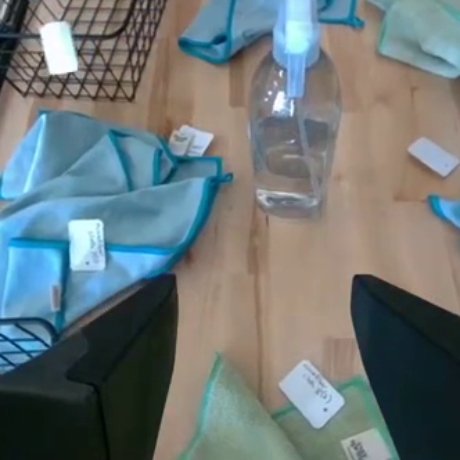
If the robot must leave behind whichever item appears nearer the bottom of the photo, which of the white tag at (306, 388) or the bottle at (294, 92) does it take?
=> the bottle
If the camera swivels sideways, in which direction, left or right, is the white tag at (306, 388) lost before it is ever centred?
=> left
